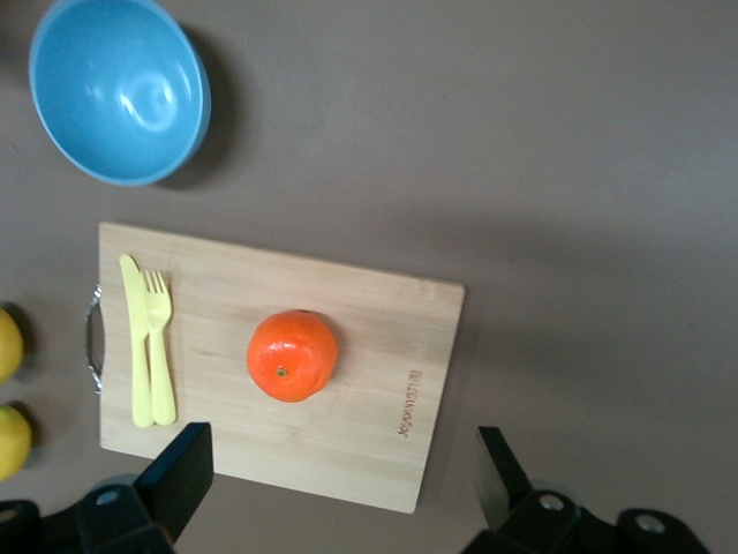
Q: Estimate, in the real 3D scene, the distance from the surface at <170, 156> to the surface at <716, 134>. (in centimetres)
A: 43.9 cm
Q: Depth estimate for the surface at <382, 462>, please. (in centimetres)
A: 43.4 cm
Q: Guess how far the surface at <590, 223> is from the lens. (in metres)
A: 0.375 m
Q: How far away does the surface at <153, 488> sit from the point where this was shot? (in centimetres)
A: 11.4 cm
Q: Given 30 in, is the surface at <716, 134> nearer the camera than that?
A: Yes
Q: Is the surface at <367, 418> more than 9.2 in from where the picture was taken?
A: Yes
